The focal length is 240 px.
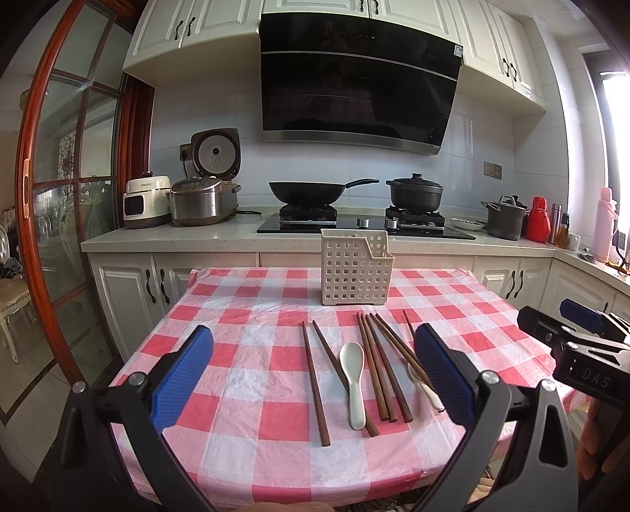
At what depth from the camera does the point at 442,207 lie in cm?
127.5

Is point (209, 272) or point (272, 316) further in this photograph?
point (209, 272)

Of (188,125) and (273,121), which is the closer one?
(273,121)

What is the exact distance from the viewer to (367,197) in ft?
4.09

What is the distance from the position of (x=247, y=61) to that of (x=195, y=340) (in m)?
1.34

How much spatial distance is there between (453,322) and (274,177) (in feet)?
3.49

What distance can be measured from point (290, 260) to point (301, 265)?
34 millimetres

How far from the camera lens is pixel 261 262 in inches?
28.20

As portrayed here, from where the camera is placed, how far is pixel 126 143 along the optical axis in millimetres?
956

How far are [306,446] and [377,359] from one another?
6.84 inches

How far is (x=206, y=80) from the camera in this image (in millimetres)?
991

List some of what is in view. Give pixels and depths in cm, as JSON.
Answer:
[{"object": "chopsticks", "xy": [380, 370], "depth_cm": 30.8}, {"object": "white holder", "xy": [356, 268], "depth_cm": 47.8}, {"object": "table", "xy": [244, 429], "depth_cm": 21.6}]

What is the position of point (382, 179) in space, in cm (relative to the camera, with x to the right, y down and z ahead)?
(36.3, -42.5, 121.9)

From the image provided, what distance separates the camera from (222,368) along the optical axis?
1.018 ft

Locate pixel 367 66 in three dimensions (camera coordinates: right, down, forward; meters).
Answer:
(0.227, -0.826, 0.782)

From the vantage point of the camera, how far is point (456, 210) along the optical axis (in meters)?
1.28

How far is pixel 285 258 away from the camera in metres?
0.71

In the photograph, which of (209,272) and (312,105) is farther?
(312,105)
